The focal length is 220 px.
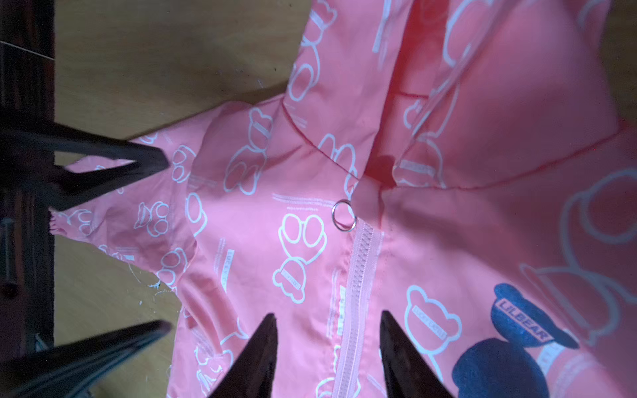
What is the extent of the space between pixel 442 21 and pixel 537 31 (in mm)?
49

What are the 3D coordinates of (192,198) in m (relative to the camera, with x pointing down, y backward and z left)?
(0.000, -0.185, 0.104)

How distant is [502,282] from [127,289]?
42.9 cm

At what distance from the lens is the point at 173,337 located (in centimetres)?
27.9

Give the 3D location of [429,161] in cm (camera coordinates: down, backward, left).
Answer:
(-2.1, -13.4, -6.7)

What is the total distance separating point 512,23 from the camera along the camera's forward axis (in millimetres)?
113

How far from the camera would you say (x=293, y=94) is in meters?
0.158

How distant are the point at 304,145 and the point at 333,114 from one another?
0.028 metres

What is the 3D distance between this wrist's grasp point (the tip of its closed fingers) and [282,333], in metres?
0.102

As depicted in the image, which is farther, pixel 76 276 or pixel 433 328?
pixel 76 276

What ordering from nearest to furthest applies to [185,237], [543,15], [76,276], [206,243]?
[543,15]
[206,243]
[185,237]
[76,276]

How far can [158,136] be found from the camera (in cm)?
25.2

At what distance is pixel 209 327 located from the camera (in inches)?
8.41

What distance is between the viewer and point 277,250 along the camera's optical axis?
0.571 feet

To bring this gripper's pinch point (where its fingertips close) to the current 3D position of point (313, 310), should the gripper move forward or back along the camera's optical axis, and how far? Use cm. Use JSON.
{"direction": "forward", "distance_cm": 7.7}

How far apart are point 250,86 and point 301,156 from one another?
10.1 centimetres

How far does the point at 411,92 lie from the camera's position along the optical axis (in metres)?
0.146

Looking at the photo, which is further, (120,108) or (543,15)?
(120,108)

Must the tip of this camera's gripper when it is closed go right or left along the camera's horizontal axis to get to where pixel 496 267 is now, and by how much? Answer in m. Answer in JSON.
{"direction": "right", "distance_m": 0.089}

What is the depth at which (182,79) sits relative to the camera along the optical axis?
24.8cm

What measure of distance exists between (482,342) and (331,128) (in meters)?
0.144

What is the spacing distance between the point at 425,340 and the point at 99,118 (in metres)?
0.469

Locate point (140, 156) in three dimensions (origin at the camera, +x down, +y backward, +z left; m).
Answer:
(-0.027, -0.154, 0.123)

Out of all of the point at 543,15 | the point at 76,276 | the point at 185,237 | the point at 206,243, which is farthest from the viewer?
the point at 76,276

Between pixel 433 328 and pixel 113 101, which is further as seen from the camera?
pixel 113 101

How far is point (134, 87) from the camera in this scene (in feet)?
0.941

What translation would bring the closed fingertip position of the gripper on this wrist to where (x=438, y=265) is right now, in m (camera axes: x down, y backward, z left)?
(-0.016, -0.030, -0.066)
